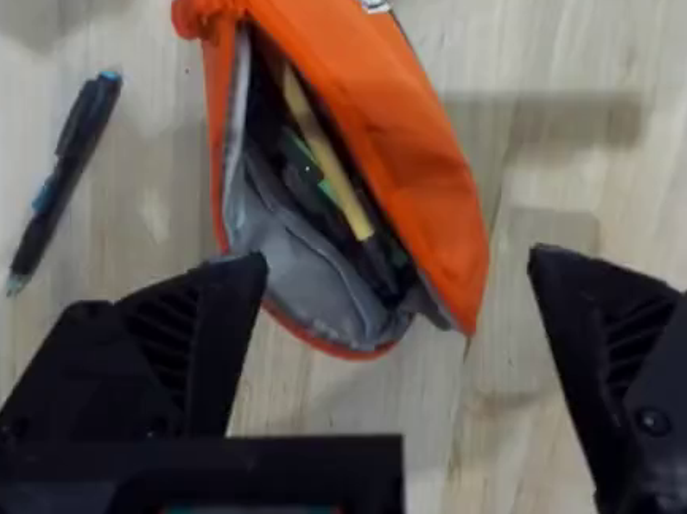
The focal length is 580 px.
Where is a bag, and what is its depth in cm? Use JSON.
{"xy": [387, 151], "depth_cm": 23.5}
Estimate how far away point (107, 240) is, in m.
0.337
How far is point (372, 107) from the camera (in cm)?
23.0
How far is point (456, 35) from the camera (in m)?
0.304
